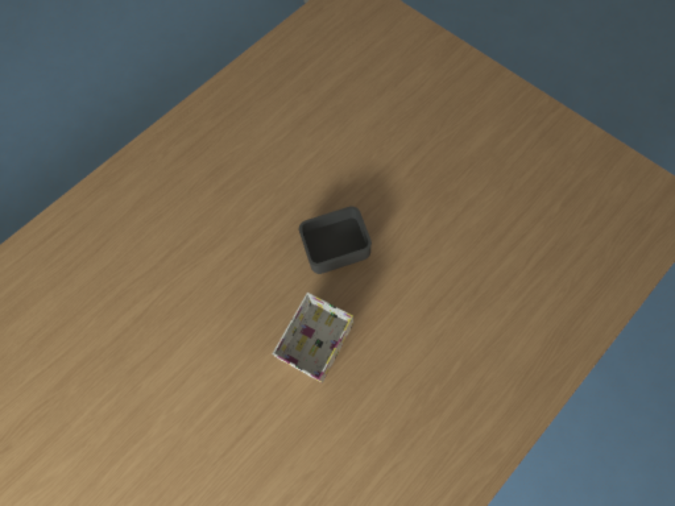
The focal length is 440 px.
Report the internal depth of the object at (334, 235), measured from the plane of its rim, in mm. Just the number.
42

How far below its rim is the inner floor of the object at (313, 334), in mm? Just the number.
65

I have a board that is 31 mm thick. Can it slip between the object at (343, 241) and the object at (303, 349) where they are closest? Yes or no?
yes

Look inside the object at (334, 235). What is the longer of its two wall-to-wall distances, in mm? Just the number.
111

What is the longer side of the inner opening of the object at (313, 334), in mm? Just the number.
114

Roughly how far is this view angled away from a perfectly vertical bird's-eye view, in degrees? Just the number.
20

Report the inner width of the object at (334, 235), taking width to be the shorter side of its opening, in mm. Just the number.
85

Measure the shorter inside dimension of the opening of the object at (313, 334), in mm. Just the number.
85

